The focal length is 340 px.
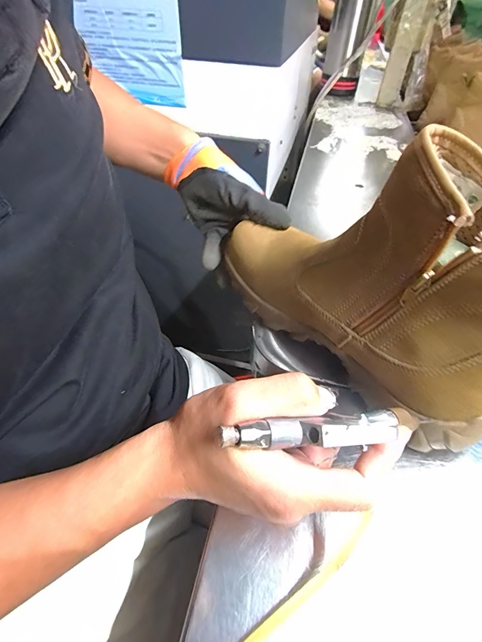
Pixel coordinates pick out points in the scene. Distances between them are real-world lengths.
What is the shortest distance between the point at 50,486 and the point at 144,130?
0.345 metres

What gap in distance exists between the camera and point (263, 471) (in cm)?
15.9

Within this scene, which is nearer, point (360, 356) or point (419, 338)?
point (419, 338)

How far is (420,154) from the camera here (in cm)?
17.6

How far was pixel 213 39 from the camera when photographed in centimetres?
57.4

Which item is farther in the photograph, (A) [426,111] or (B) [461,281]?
(A) [426,111]

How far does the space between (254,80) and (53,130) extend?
114.8 cm

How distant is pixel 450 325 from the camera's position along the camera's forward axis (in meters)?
0.194

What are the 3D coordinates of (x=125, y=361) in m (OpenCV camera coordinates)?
(-0.095, 0.033, 0.275)

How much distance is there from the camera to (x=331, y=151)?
0.711m

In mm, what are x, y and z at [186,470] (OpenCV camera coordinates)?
(-28, 78, 174)

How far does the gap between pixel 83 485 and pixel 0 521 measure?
40mm

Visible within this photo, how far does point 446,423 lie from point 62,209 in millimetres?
275

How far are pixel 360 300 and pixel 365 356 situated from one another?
1.62 inches

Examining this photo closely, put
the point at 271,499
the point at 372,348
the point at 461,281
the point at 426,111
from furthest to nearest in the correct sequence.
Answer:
the point at 426,111 > the point at 372,348 > the point at 461,281 > the point at 271,499

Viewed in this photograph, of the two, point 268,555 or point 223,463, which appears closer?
point 223,463

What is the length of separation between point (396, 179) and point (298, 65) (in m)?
1.104

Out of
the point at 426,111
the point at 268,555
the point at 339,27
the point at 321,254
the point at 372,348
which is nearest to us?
the point at 268,555

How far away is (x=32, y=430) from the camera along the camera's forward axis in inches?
8.51

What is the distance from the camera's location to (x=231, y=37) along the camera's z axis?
562 mm

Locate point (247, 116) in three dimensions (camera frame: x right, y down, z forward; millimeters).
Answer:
(23, -687, 1128)

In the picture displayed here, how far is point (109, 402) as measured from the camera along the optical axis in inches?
10.02

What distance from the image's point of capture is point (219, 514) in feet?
0.698
